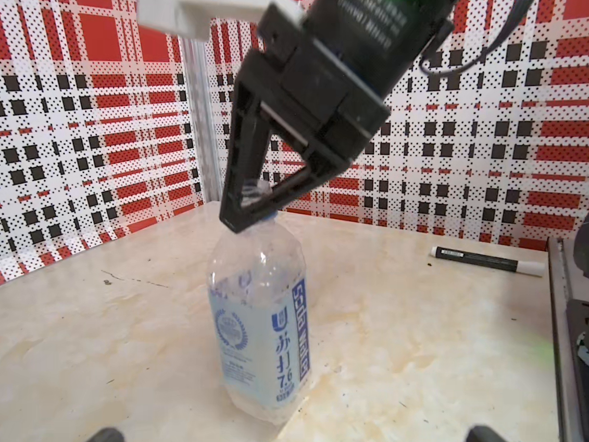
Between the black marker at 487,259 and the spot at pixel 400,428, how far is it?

distance from the spot at pixel 400,428 to the black marker at 487,259 is roughly 31.8 cm

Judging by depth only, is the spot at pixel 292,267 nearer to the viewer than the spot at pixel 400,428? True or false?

true

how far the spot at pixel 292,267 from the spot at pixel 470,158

The distance separating the spot at pixel 292,267 and the spot at pixel 470,158 is roughly 50.1 cm.

